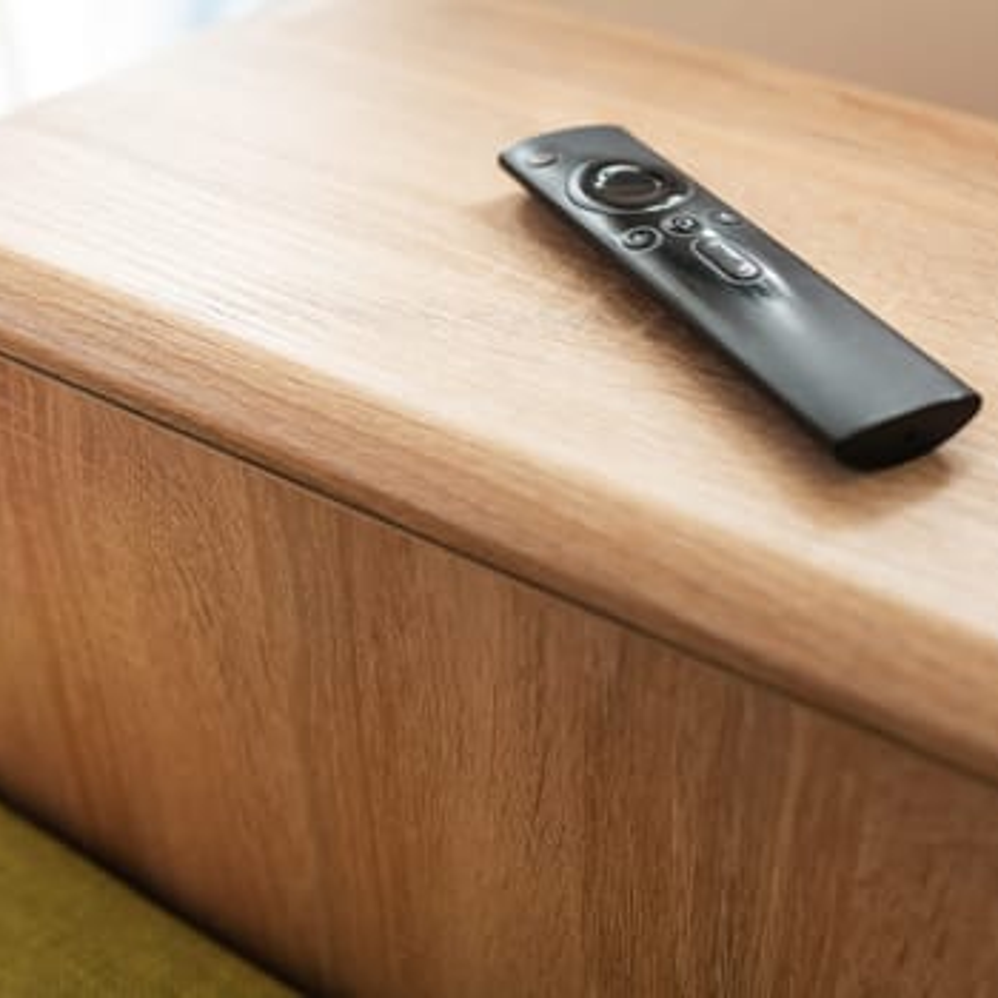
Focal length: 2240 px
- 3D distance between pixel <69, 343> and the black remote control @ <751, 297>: 15.4 cm
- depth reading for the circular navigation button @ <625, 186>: 54.7 cm
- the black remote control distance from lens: 50.1 cm
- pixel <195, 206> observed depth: 54.2 cm
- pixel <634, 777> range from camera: 48.1 cm
